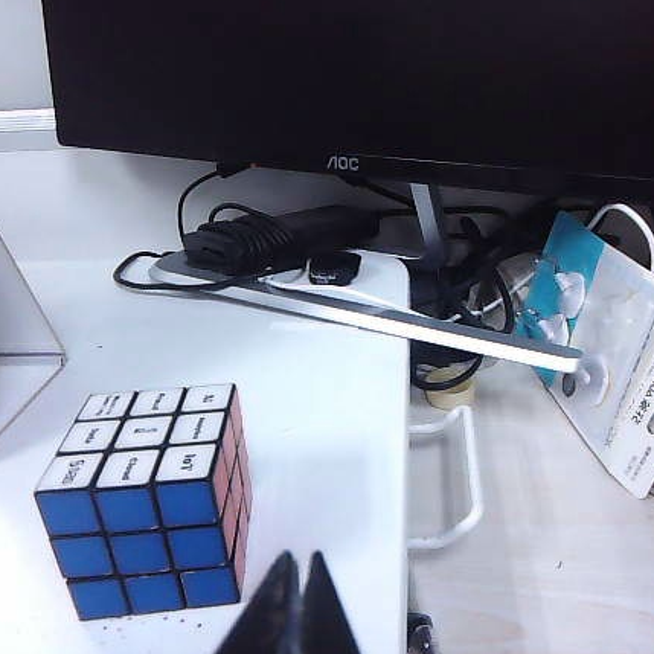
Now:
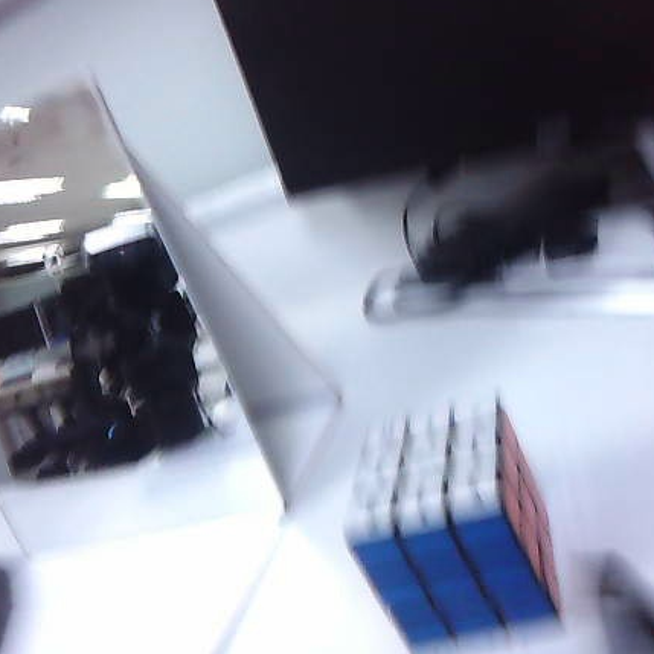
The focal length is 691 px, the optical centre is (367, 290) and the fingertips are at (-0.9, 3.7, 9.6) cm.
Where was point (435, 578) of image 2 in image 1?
[122, 545]
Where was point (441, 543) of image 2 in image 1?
[139, 514]
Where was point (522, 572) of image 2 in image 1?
[213, 546]
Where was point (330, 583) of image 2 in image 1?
[2, 545]
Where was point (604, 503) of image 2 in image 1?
[306, 493]
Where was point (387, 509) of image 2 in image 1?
[89, 478]
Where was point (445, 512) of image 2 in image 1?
[151, 485]
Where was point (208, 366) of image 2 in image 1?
out of view
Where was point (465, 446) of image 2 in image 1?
[189, 426]
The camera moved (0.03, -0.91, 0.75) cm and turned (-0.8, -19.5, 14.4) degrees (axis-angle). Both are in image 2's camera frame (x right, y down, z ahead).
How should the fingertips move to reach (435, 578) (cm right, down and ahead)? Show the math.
Same point in image 1: (122, 545)
Lens distortion: small
Corrected for the turn = (122, 545) rotated by (0.8, 19.5, -14.4) degrees = (430, 545)
Disparity in y = 545 - 578 = -33 px
Pixels from centre = 545 - 290 = 255 px
Depth = (focal length * move down - pixels from centre * move ahead) / disparity = (691 * (-0.91) - 255 * 0.75) / (-33) = (-628.81 - 191.25) / (-33) = -820.06 / (-33) = 24.9 cm
Right of the camera = (x - centre x) * depth / focal length = (435 - 367) * 24.9 / 691 = 2.5 cm
Down from the camera = (y - centre y) * depth / focal length = (578 - 290) * 24.9 / 691 = 10.4 cm
From the fingertips = (right, down, depth) - fingertips = (2.5, 10.4, 24.9) - (-0.9, 3.7, 9.6) = (3.4, 6.7, 15.3) cm
Is that point where the fingertips would close? no
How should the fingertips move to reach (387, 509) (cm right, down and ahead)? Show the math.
Same point in image 1: (89, 478)
Lens distortion: too large to triangulate
Estimated depth ≈ 23.8 cm
Right of the camera = (x - centre x) * depth / focal length = (387 - 367) * 23.8 / 691 = 0.7 cm
Down from the camera = (y - centre y) * depth / focal length = (509 - 290) * 23.8 / 691 = 7.5 cm
From the fingertips = (right, down, depth) - fingertips = (0.7, 7.5, 23.8) - (-0.9, 3.7, 9.6) = (1.6, 3.8, 14.2) cm
Is that point where the fingertips would close? no
